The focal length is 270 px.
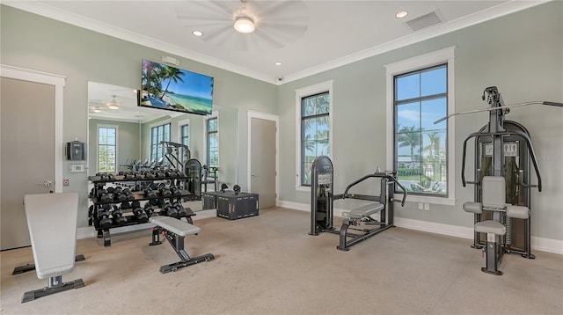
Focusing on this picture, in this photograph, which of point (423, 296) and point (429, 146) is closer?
point (423, 296)

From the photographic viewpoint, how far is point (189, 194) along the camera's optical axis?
5.59 metres

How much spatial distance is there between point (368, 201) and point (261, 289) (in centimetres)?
364

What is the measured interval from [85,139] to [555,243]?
25.2 ft

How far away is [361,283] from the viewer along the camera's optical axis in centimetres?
294

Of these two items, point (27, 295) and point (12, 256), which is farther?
point (12, 256)

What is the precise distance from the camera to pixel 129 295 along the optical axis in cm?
267

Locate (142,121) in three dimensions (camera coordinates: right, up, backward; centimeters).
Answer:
(-301, 77, -579)

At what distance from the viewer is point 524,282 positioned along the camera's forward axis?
2980mm

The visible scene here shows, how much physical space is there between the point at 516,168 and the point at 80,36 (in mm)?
7431

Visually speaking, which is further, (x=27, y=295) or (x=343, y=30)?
(x=343, y=30)

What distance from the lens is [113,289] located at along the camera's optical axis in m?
2.81

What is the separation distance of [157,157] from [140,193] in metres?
1.19

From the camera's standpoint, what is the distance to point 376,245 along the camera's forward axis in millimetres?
4289

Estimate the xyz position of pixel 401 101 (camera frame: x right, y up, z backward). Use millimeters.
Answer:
(2551, 1187, -5656)

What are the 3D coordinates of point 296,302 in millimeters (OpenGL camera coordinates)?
(148, -1387, -2553)

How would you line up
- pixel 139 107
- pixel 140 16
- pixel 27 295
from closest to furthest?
pixel 27 295
pixel 140 16
pixel 139 107

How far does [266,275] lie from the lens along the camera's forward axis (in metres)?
3.14

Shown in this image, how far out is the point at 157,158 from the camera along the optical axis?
19.9 feet

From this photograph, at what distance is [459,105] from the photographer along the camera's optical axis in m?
4.79

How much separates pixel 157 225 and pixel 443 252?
4.28 metres

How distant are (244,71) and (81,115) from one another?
389cm

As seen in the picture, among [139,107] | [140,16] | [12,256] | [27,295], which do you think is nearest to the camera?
[27,295]
